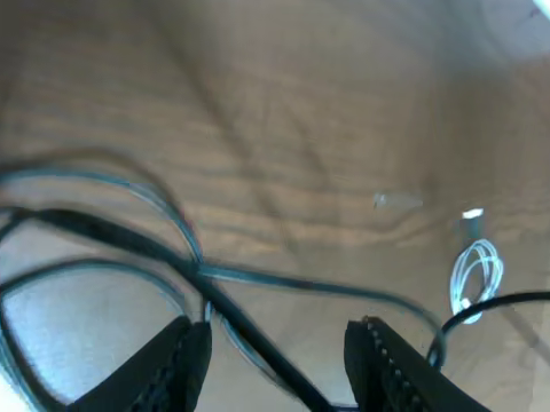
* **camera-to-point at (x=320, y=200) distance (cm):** 30.0
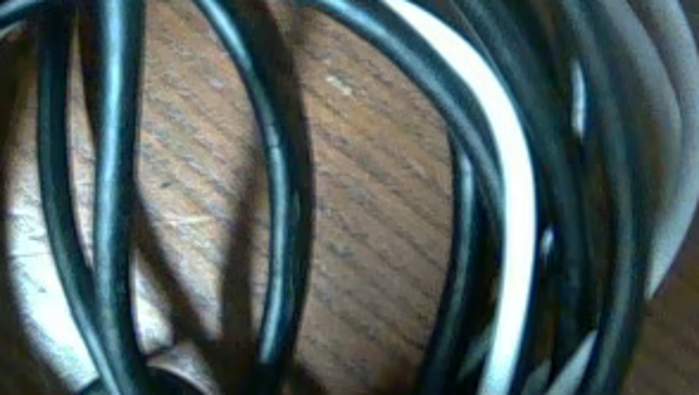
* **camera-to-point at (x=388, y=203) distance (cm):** 11.1
